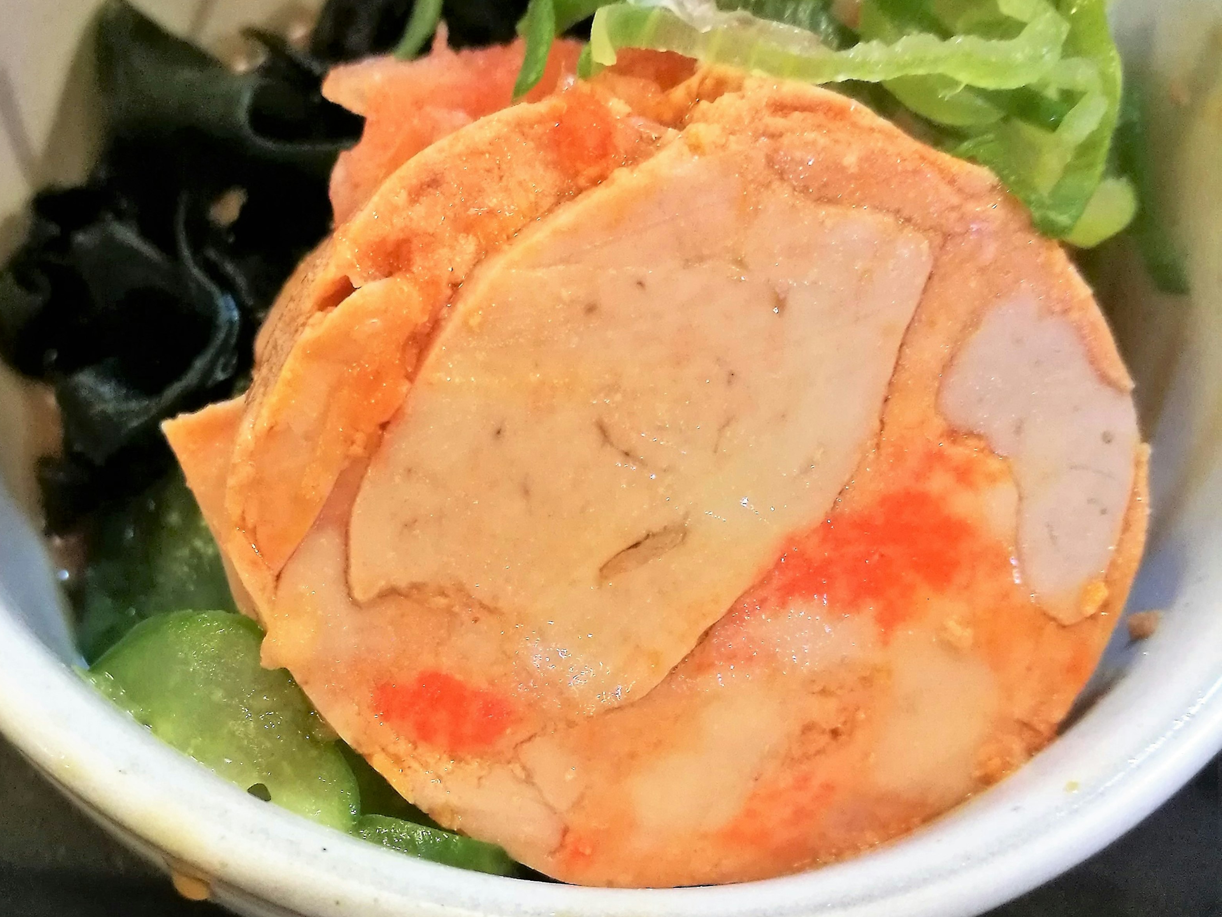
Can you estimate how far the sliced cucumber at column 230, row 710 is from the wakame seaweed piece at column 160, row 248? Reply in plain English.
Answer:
I'd say 0.037 meters.
